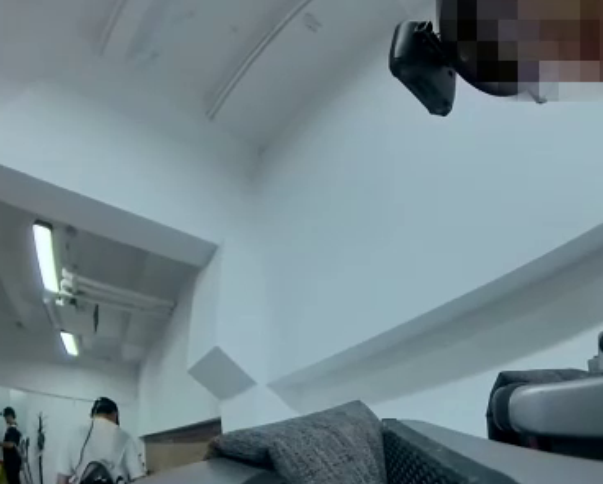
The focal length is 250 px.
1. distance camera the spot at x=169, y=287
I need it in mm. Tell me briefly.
That's 3485 millimeters.
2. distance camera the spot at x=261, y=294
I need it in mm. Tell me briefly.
That's 1198 millimeters.
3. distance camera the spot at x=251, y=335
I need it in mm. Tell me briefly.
That's 1032 millimeters.
